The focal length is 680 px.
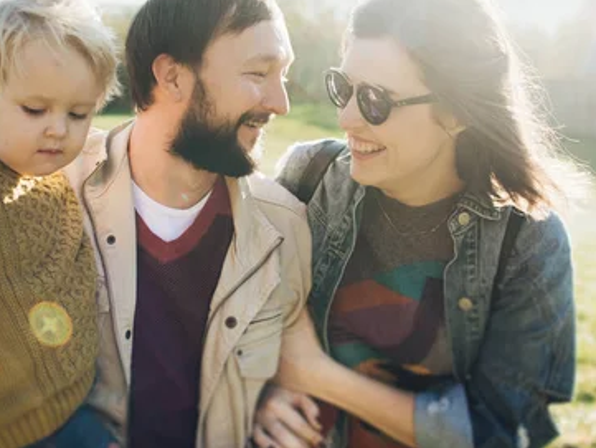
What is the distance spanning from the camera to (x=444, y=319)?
114 inches

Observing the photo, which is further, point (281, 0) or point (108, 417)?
point (281, 0)

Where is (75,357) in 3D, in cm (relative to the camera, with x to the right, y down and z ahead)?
(-79, 48, 239)

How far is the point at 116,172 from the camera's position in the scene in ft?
9.16

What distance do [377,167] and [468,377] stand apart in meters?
0.96

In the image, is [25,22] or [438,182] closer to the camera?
[25,22]

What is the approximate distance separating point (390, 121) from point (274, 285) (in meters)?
0.82

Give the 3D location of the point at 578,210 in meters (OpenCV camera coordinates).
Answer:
(1.22, -0.06, 3.07)

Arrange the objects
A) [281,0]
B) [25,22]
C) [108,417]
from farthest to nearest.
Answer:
[281,0] → [108,417] → [25,22]

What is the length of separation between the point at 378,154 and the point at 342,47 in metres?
0.68

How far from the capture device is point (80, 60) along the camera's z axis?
2286mm

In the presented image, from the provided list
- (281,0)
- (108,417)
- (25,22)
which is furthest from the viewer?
(281,0)

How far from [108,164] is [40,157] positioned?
54 centimetres

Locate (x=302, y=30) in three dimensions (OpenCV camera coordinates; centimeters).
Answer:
(23, -930, 3250)

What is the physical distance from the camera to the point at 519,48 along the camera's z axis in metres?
3.23

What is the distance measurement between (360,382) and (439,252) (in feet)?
2.12

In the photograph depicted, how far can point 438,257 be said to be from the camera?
2.94 meters

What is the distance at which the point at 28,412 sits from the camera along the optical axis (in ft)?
7.48

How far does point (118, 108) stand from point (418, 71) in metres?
32.4

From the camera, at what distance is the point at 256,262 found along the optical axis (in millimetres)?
2757

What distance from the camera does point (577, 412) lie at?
6.87m

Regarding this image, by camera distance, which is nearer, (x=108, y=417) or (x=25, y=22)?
(x=25, y=22)

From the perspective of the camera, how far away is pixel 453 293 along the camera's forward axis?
2841mm
